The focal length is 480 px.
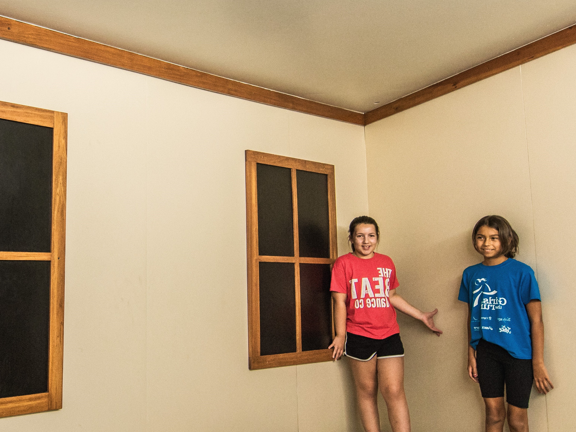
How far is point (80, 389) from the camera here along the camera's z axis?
6.23 feet

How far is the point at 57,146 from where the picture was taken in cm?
199

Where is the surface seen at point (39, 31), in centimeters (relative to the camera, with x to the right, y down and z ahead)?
(-113, -84, 201)

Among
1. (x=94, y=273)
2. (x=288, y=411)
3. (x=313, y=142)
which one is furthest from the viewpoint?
(x=313, y=142)

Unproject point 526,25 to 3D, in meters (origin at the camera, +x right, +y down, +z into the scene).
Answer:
(1.01, -0.87, 2.84)

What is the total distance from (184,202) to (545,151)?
1.78 meters

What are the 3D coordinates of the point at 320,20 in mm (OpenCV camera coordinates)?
(87, -881, 2443)

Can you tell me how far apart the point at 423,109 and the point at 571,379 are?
1.67 m

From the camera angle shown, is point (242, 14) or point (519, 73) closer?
point (242, 14)

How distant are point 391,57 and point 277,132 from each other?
0.69 meters

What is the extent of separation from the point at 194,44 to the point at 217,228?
3.12 ft

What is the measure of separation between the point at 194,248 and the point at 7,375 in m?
1.15

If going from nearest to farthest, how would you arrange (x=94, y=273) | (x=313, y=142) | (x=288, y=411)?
(x=94, y=273), (x=288, y=411), (x=313, y=142)

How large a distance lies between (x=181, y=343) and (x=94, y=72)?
142 cm

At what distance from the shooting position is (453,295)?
3.14 meters

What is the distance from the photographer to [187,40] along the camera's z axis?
2.40m

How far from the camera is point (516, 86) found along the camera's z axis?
3.05 m

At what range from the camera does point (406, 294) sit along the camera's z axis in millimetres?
3389

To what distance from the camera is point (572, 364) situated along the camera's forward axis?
2.69 meters

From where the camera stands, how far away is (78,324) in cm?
194

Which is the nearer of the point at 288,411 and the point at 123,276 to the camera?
the point at 123,276

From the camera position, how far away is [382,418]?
3.36 m

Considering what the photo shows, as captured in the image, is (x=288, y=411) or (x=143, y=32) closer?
(x=143, y=32)
